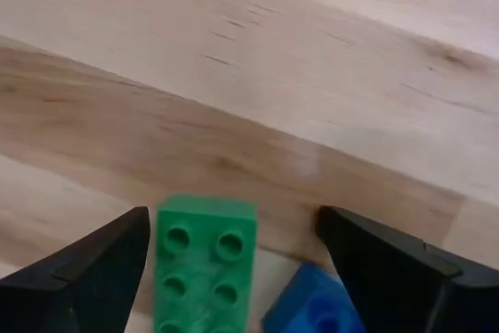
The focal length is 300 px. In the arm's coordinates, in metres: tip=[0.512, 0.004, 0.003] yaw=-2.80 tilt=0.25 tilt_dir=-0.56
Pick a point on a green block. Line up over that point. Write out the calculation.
Green block: pixel (205, 265)
Going straight down, the gripper lands at: (241, 217)
Error right in the picture ~ -0.010 m
Error up in the picture ~ -0.011 m
Picture right, in the arm's axes = (cos(yaw), sin(yaw)) = (cos(-2.80), sin(-2.80)) = (-0.942, -0.335)
Picture up, in the arm's axes = (-sin(yaw), cos(yaw)) = (0.335, -0.942)
Move = error right * picture right + error up * picture up = -0.010 * (-0.942, -0.335) + (-0.011) * (0.335, -0.942) = (0.006, 0.014) m
Goal = tip + move = (0.512, 0.004) + (0.006, 0.014) = (0.518, 0.018) m
Distance to move = sqrt(0.006**2 + 0.014**2) = 0.015 m
Lined up before moving (within 0.02 m)? 0.015 < 0.02, so yes
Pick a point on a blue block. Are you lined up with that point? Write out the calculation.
Blue block: pixel (313, 308)
Going straight down, the gripper lands at: (241, 217)
Error right in the picture ~ 0.026 m
Error up in the picture ~ -0.028 m
Picture right, in the arm's axes = (cos(yaw), sin(yaw)) = (cos(-2.80), sin(-2.80)) = (-0.942, -0.335)
Picture up, in the arm's axes = (-sin(yaw), cos(yaw)) = (0.335, -0.942)
Move = error right * picture right + error up * picture up = 0.026 * (-0.942, -0.335) + (-0.028) * (0.335, -0.942) = (-0.034, 0.018) m
Goal = tip + move = (0.512, 0.004) + (-0.034, 0.018) = (0.478, 0.022) m
Distance to move = sqrt((-0.034)**2 + 0.018**2) = 0.038 m
Lined up (within 0.02 m)? 0.038 >= 0.02, so no
